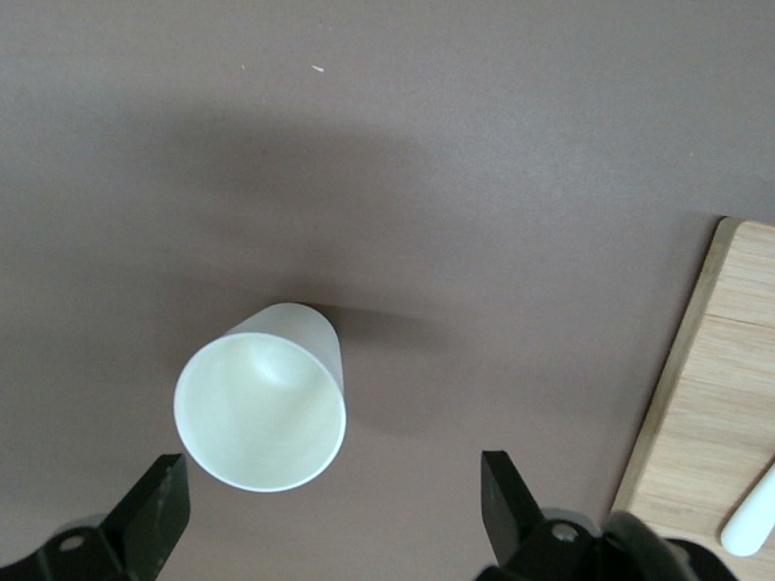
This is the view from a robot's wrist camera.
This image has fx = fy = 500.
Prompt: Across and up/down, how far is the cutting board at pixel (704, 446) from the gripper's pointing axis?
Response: The alignment correction needed for the cutting board at pixel (704, 446) in the tool frame is 0.204 m to the right and 0.049 m down.

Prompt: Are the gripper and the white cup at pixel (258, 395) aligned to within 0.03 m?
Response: no

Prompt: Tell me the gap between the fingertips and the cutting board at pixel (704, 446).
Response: The distance separating the cutting board at pixel (704, 446) from the fingertips is 0.236 m.

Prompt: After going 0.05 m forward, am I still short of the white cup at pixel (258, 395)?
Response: yes

